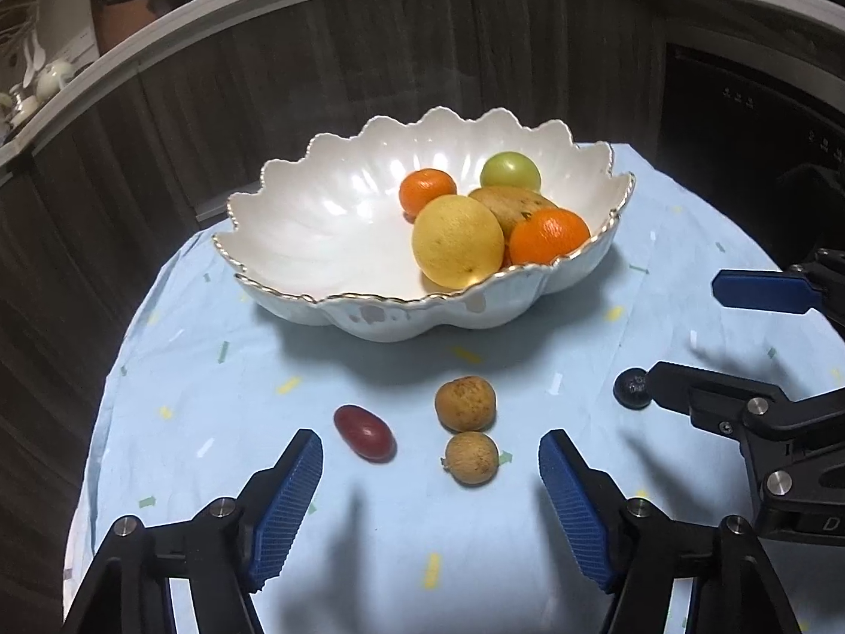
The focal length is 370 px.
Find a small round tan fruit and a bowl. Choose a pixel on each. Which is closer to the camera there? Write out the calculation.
Small round tan fruit: at (469, 460), depth ≈ 14.1 cm
Bowl: at (319, 246), depth ≈ 27.6 cm
Comparison: 14.1 < 27.6
Closer: small round tan fruit
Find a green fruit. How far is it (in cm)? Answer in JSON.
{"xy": [509, 167], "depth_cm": 25.1}
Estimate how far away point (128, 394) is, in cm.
19.7
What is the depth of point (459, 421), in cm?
15.8
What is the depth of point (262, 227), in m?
0.245
